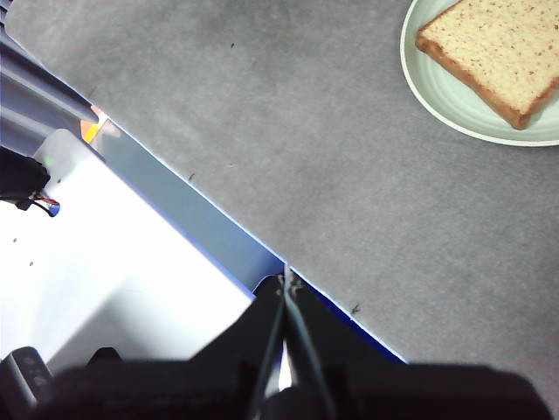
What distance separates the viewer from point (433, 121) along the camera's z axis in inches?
13.10

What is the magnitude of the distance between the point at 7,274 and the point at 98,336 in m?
0.178

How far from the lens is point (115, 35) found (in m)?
0.535

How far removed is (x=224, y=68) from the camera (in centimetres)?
44.2

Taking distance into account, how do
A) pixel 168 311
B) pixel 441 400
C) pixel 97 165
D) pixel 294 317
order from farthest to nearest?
pixel 97 165
pixel 168 311
pixel 294 317
pixel 441 400

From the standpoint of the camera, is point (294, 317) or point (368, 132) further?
point (368, 132)

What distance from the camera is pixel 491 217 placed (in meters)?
0.295

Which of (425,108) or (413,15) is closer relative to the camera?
(425,108)

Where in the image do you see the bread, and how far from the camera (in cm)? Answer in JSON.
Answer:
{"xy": [497, 52], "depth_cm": 30.6}

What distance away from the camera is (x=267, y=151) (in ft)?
1.277

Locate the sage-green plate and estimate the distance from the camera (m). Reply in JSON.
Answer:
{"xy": [436, 91], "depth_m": 0.332}

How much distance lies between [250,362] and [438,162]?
28.7 cm

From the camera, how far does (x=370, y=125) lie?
1.158 feet

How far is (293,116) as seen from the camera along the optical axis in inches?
15.25

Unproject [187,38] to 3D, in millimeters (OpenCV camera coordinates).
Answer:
(-120, -205, 478)

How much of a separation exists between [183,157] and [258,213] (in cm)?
11.8

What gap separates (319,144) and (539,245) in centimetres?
19.2

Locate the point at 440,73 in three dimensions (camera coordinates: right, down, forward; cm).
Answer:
(13.1, -11.4, 33.5)

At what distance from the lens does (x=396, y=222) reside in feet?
1.056
